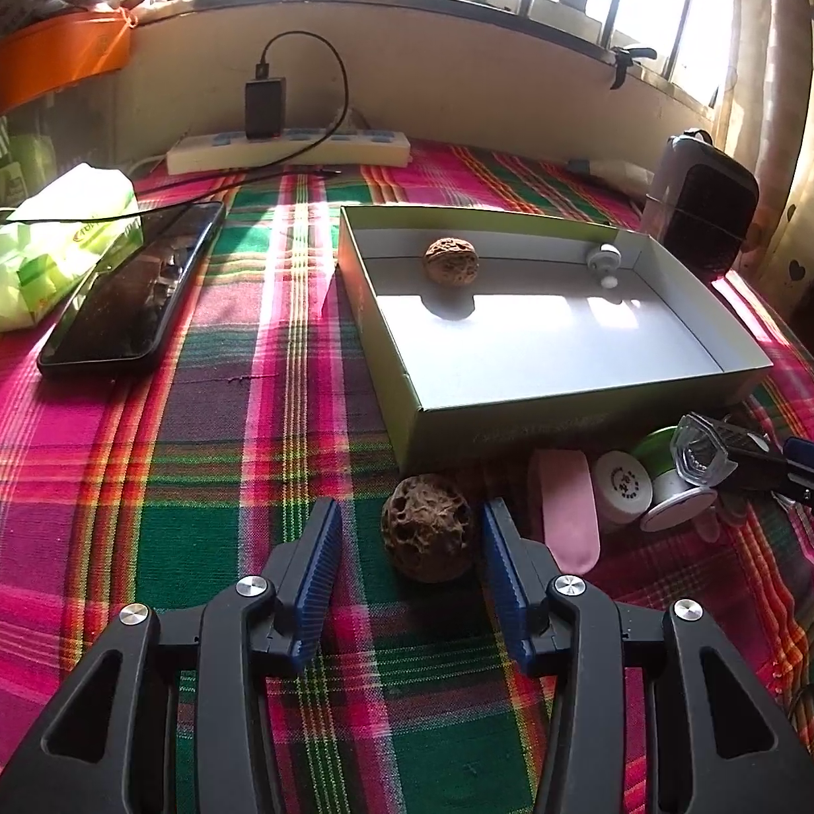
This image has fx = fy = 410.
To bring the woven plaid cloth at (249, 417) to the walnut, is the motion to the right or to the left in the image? Right.
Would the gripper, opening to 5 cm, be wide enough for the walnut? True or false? True.
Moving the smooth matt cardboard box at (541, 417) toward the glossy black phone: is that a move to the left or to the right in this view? Left.
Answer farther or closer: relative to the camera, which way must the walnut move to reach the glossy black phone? Farther.
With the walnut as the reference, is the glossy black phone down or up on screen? Up.
